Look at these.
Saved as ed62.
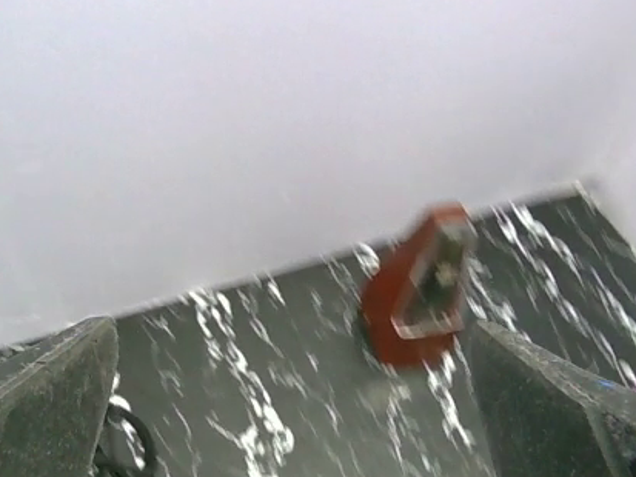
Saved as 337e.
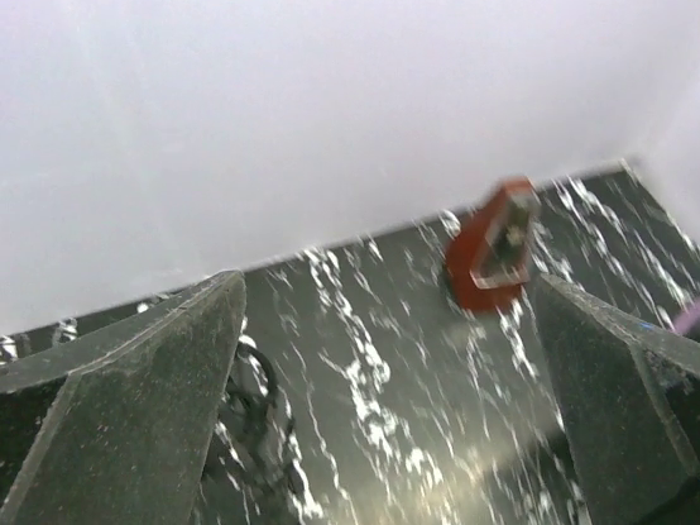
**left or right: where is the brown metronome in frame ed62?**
right

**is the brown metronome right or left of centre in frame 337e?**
right

